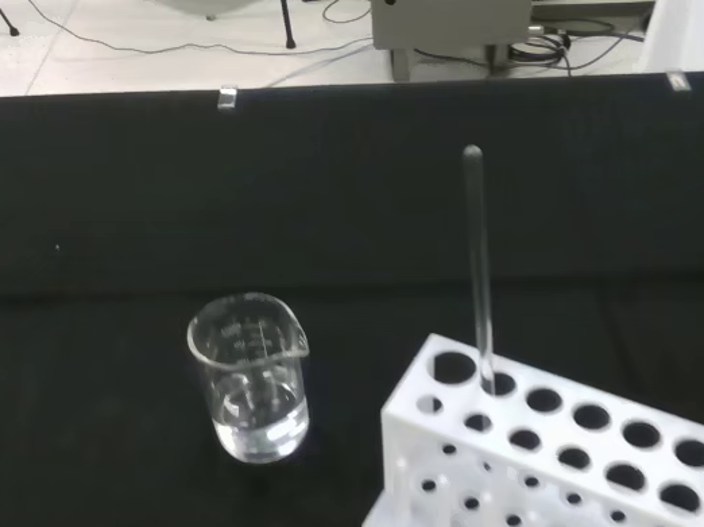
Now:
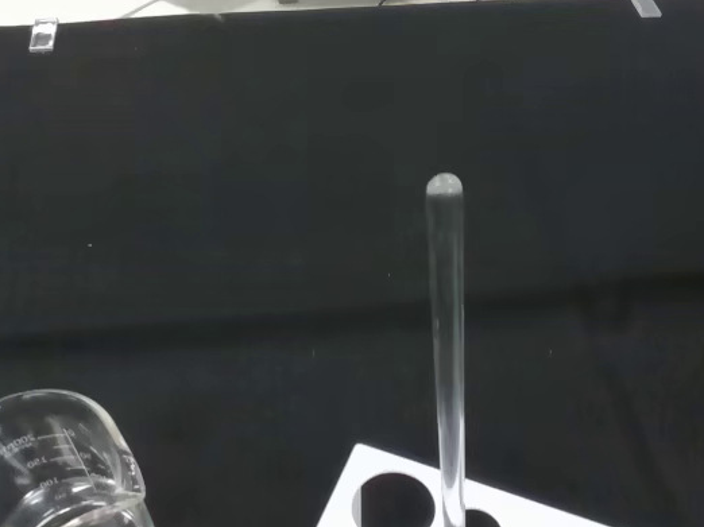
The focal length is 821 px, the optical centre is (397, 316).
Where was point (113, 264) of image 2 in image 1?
[276, 249]
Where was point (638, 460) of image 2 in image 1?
[628, 384]
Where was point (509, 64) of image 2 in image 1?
[566, 123]
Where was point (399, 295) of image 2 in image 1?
[470, 276]
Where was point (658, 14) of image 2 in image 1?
[689, 88]
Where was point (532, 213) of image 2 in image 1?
[572, 227]
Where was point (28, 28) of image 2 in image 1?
[217, 92]
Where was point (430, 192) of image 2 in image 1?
[466, 155]
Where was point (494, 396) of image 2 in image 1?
[531, 341]
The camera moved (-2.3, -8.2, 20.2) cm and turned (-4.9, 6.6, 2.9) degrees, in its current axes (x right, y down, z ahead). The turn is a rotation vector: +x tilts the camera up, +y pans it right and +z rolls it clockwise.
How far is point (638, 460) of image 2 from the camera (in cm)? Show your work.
In image 1: (628, 384)
Lens distortion: small
Without the rotation = (628, 384) rotated by (4.9, -6.6, -2.9) degrees = (529, 304)
Parallax in y = 304 - 460 = -156 px
Pixels from centre = 304 - 316 = -12 px
Depth = (focal length * move down - pixels from centre * move ahead) / parallax = (821 * (-8.2) - (-12) * 20.2) / (-156) = (-6732.2 - (-242.4)) / (-156) = -6489.8 / (-156) = 41.6 cm
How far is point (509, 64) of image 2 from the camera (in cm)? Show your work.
In image 1: (566, 123)
Lens distortion: small
Without the rotation = (566, 123) rotated by (4.9, -6.6, -2.9) degrees = (460, 45)
Parallax in x = 460 - 509 = -49 px
Pixels from centre = 460 - 397 = 63 px
Depth = (focal length * move right - pixels from centre * move ahead) / parallax = (821 * (-2.3) - 63 * 20.2) / (-49) = (-1888.3 - 1272.6) / (-49) = -3160.9 / (-49) = 64.5 cm
